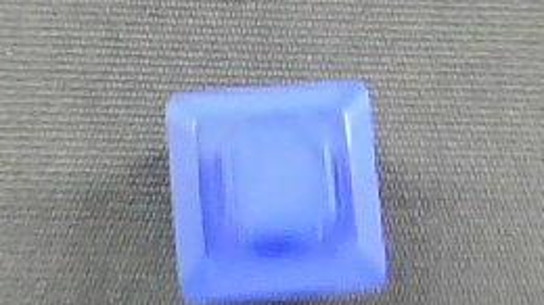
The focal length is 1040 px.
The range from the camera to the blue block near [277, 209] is 21.1 centimeters.
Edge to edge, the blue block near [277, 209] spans 4.4 centimeters.
